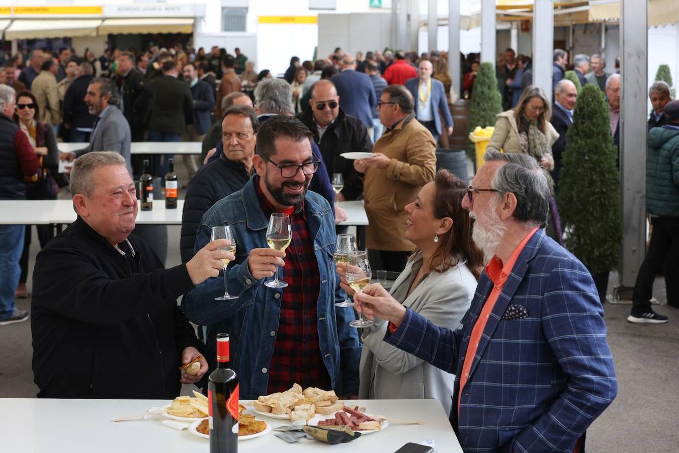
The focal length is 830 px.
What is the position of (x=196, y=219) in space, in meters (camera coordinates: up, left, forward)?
(0.03, 0.68, 3.97)

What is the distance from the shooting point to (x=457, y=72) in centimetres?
1597

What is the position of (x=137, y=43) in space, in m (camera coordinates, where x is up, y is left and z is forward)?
(7.52, 8.30, 34.06)

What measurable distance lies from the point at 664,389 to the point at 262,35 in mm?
28262

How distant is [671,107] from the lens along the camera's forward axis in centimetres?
609

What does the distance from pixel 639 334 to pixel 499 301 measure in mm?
4112

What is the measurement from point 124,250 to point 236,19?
34.4 m

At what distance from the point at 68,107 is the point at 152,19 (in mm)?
18197

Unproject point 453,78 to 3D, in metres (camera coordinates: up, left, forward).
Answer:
(2.83, -2.19, 15.92)

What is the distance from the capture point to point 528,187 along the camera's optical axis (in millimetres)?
2318

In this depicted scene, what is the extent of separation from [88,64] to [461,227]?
9.15m

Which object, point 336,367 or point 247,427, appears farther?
point 336,367

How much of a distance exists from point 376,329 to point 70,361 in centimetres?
99

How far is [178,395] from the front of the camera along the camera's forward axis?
9.46 feet

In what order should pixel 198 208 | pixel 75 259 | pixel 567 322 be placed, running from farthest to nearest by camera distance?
pixel 198 208
pixel 75 259
pixel 567 322

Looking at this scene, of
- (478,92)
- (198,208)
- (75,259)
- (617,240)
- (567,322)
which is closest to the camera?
(567,322)

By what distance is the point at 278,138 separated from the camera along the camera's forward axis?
2.81 meters

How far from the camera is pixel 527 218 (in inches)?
91.8

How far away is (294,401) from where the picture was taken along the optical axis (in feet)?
7.97

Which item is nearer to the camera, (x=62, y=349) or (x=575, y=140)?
(x=62, y=349)

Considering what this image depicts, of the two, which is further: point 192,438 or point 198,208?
point 198,208

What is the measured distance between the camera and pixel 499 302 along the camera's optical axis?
230 centimetres

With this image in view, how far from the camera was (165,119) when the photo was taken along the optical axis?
438 inches
